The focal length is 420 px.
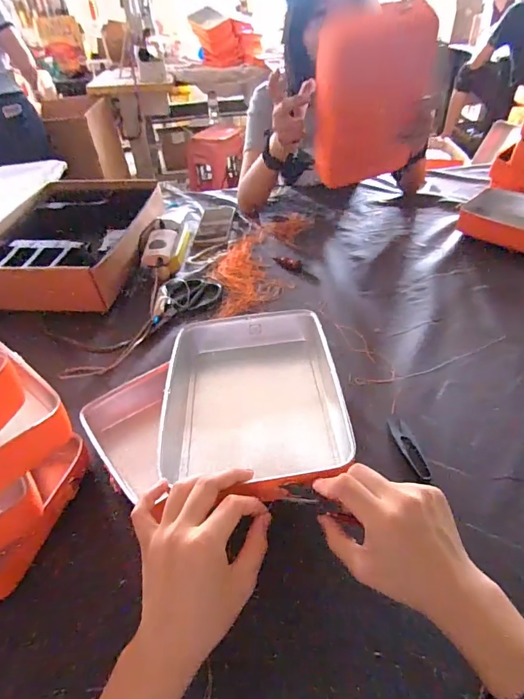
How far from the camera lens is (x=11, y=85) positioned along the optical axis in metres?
2.01

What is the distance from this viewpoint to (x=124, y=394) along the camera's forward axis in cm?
55.3

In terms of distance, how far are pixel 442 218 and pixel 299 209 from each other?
0.33 m

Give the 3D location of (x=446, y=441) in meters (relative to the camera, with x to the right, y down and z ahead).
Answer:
(0.224, 0.113, 0.489)

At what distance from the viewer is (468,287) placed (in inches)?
29.16

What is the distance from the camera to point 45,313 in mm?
731

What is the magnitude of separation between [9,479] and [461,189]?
3.684 feet

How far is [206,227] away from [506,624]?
169.0cm

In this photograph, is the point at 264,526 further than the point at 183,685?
Yes

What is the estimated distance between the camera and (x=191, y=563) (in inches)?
11.08

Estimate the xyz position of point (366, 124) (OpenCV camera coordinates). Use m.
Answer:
(0.187, -0.397, 0.774)

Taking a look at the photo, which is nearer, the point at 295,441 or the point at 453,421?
the point at 295,441

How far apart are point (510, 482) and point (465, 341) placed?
0.24m

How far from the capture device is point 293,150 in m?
0.86

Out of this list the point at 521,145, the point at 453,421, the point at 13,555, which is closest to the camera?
the point at 13,555

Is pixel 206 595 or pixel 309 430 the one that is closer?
pixel 206 595

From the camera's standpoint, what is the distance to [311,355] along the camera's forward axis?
0.55 metres

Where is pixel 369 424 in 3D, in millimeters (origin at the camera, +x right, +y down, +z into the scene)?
(135, 96, 511)

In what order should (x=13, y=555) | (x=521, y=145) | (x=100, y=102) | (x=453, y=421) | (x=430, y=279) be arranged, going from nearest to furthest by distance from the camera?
(x=13, y=555) → (x=453, y=421) → (x=430, y=279) → (x=521, y=145) → (x=100, y=102)

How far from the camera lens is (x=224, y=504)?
310 mm

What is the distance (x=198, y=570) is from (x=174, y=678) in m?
0.07

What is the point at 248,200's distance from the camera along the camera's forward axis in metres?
1.00

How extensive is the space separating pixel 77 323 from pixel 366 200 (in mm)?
746
